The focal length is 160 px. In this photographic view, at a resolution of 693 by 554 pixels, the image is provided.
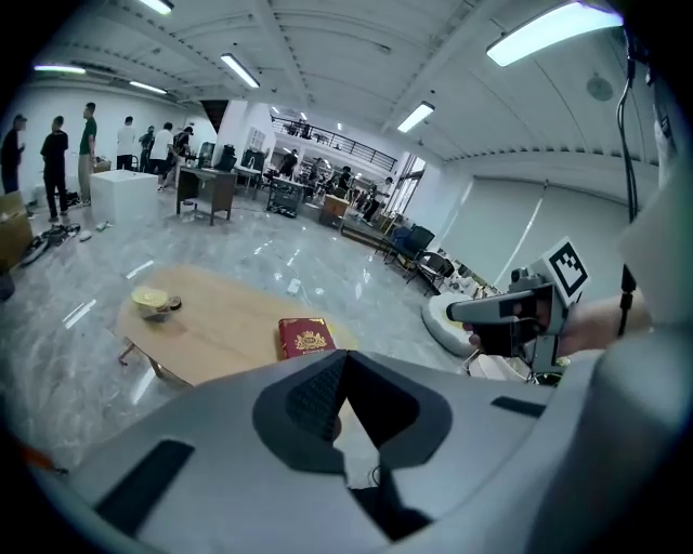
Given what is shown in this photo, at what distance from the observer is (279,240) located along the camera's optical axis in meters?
2.357

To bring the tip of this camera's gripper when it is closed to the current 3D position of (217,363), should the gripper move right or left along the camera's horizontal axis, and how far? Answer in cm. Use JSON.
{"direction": "left", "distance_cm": 38.9}

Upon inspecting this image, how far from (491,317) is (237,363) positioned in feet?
1.958

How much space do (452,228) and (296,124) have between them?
5733 mm

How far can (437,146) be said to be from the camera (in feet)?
9.645

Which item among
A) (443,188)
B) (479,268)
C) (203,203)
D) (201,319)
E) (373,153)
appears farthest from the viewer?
(373,153)

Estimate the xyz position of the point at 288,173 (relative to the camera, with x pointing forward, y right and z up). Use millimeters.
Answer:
(4082, -1630, 2848)

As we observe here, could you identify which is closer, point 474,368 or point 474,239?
point 474,368

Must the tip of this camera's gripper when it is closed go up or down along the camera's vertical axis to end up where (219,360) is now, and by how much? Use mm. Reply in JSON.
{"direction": "down", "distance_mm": 208}

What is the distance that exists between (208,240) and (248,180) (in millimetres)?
3028

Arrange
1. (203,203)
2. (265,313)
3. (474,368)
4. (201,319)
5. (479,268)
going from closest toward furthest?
(201,319), (265,313), (474,368), (203,203), (479,268)

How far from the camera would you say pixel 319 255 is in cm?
243.4

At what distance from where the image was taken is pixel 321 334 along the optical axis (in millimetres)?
564

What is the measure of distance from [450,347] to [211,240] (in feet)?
9.907

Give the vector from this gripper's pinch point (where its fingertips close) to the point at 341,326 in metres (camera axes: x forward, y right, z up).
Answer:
(0.596, -0.028, -0.180)

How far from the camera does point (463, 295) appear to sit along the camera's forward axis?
2.016 meters

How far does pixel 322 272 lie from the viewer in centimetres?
203.7

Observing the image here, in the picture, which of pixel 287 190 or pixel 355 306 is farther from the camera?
pixel 287 190

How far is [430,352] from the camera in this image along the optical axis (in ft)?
4.727

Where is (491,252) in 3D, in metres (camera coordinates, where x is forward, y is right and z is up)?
(2.189, 2.413, 0.352)

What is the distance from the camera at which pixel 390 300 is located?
2.068 metres

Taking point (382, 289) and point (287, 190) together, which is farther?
point (287, 190)

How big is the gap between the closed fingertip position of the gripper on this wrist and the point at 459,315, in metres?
0.144

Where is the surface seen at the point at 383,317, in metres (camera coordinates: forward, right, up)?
(1.691, 0.404, -0.470)

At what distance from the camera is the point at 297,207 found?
4.022 metres

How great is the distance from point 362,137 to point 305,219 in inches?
131.67

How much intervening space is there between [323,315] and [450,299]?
2025 millimetres
